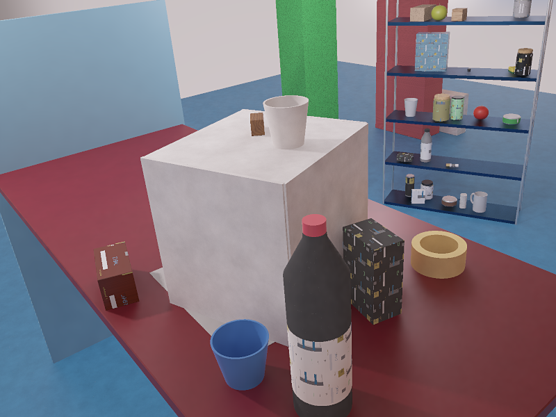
**Question:** What is the depth value of the block @ (257, 124), in meters?
**Answer:** roughly 0.940 meters

**Question:** How do the cup @ (241, 345) and the bottle @ (319, 324) compare, which is closer to the camera?
**Answer:** the bottle

**Question:** Compute the depth of the spot at (367, 276) in camera coordinates. Give it in meters.
**Answer:** roughly 0.898 meters

